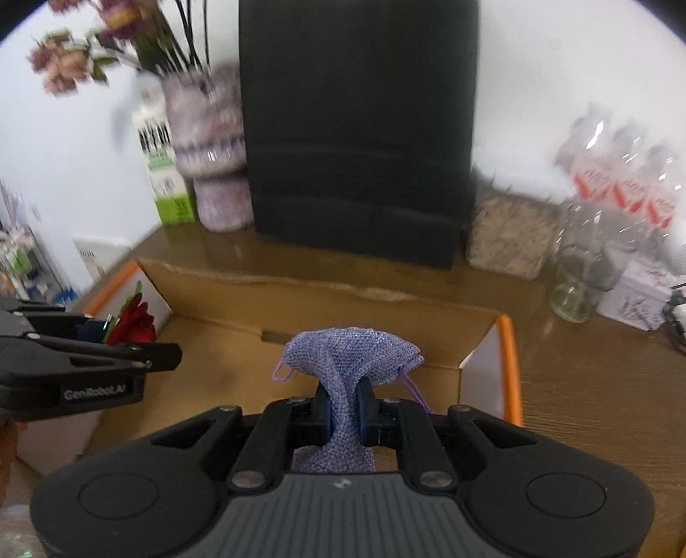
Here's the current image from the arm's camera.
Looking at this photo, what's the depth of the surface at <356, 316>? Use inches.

About 9.5 in.

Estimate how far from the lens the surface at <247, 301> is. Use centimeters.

About 26.5 cm.

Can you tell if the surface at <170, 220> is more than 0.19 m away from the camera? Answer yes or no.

Yes.

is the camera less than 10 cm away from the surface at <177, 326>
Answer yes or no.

No.

